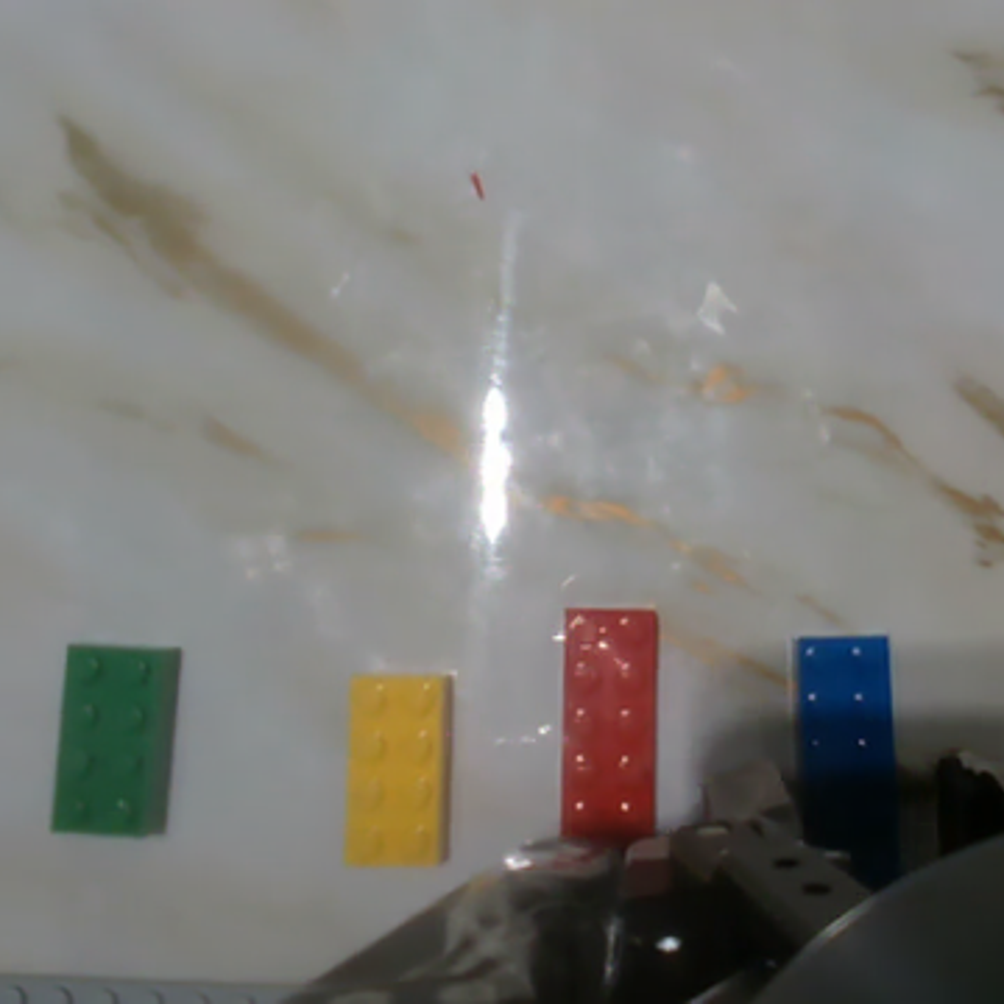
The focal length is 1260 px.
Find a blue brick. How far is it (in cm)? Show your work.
Position in the image: (843, 665)
Endpoints: (799, 765), (893, 759)
Apparent size = √((893 − 799)² + (765 − 759)²) = 94 px
True size ≈ 1.7 cm
Distance = focal length × true size / apparent size = 1260 × 1.7 / 94 = 22.8 cm
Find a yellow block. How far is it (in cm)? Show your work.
Position in the image: (397, 701)
Endpoints: (397, 676), (397, 865)
Apparent size = 865 − 676 = 189 px
True size ≈ 3.2 cm
Distance = focal length × true size / apparent size = 1260 × 3.2 / 189 = 21.3 cm
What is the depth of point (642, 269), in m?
0.231
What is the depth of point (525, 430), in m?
0.229
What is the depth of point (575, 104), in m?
0.233
